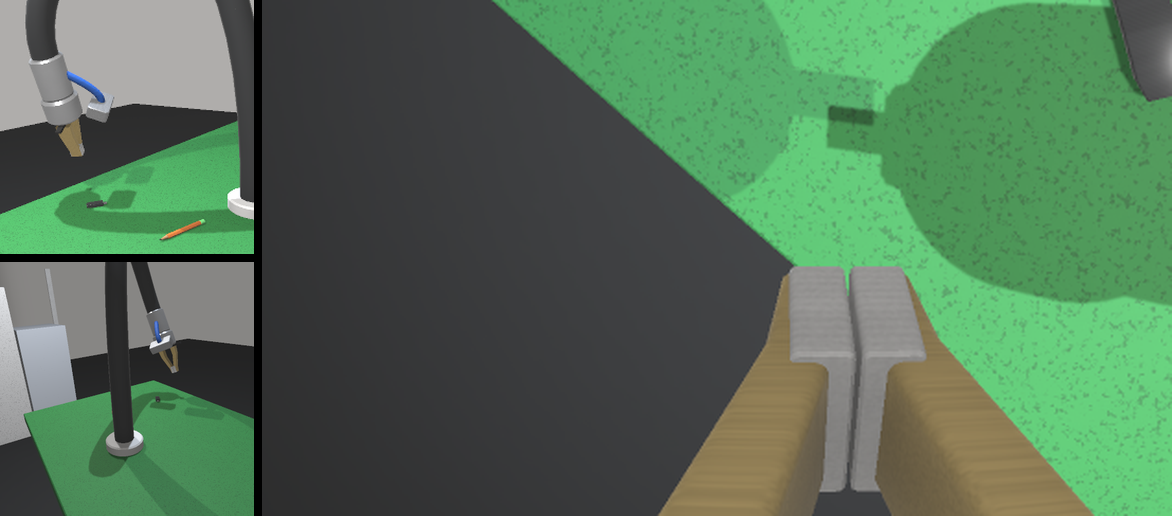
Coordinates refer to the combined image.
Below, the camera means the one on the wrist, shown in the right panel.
Query: Would you say the plug @ (1147,22) sits under 2.2 inches away from the camera? Reply YES or NO.
Result: NO
Query: Depth estimate for pixel (954,316), please.
Result: around 7.7 inches
Query: depth from camera for pixel (800,178)
Result: around 7.8 inches
Query: quick check: pixel (962,223) or pixel (516,140) closer to cam?
Result: pixel (962,223)
Query: Could you estimate how far pixel (750,128) is from the camera?
Result: around 7.9 inches
Query: quick q: pixel (651,380) under 90 inches from the cam? Reply YES or NO.
Result: YES
Query: Tell me the distance from the viewpoint to pixel (731,65).
Result: around 7.6 inches
